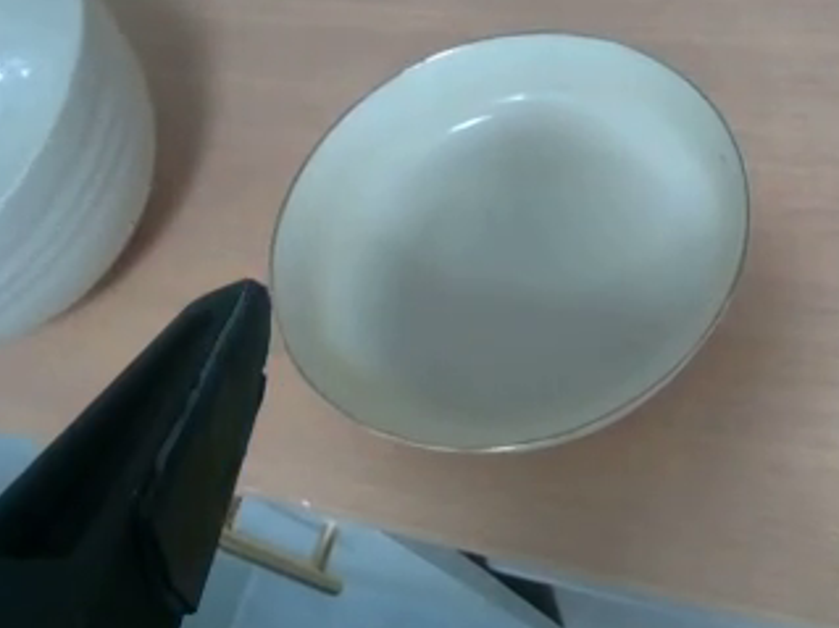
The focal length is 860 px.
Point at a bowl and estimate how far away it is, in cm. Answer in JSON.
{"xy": [511, 232], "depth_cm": 27.9}
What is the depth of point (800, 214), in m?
0.26
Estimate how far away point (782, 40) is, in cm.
30.0
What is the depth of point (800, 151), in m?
0.27
